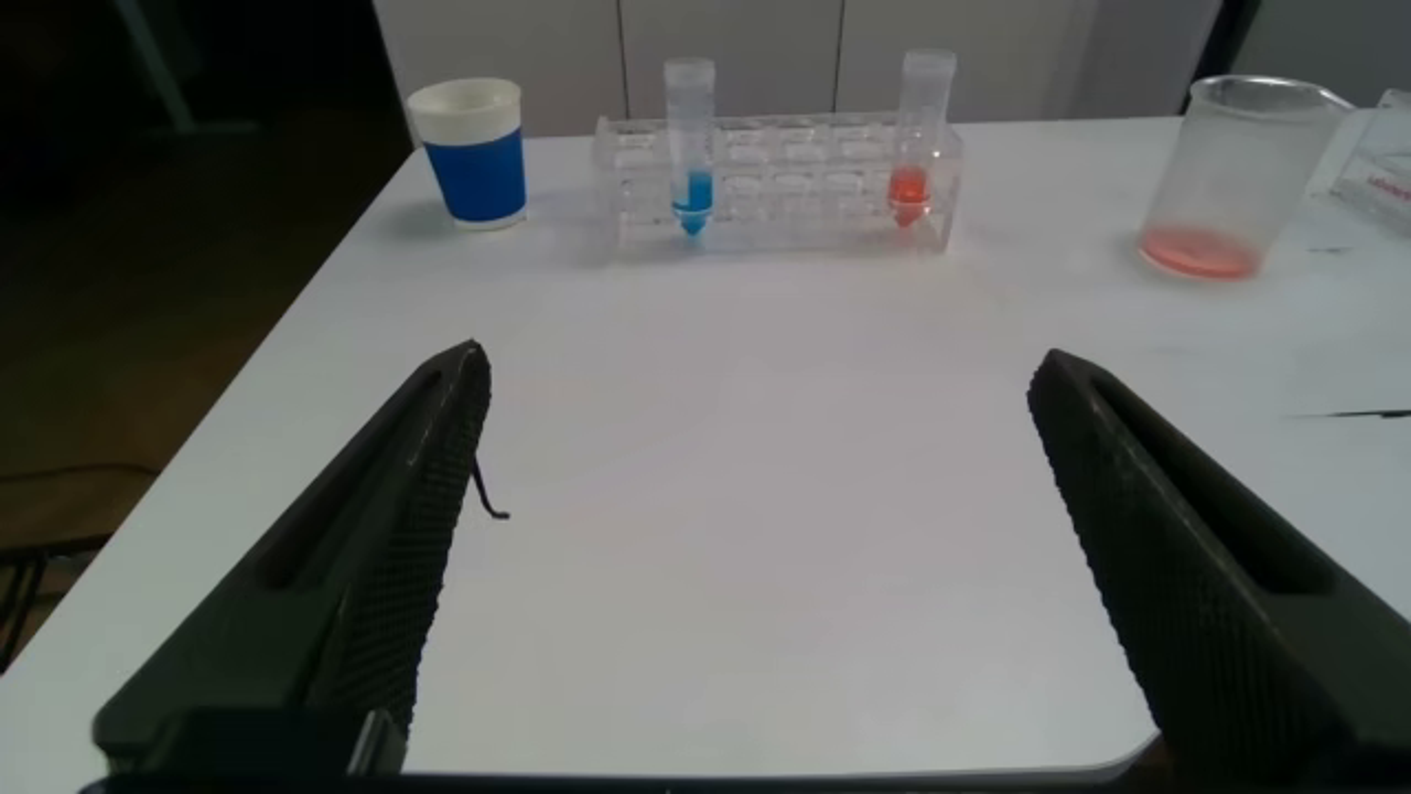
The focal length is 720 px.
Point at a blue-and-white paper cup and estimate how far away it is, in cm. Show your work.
Location: (468, 151)
Edge pixels: (462, 81), (472, 228)
Size in pixels = sqrt((472 - 462)**2 + (228 - 81)**2) = 147 px
Real size ~ 10.6 cm
Depth = focal length * real size / size in pixels = 720 * 10.6 / 147 = 51.9 cm
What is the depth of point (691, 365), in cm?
39.9
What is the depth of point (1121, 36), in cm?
120.0
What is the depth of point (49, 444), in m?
1.488
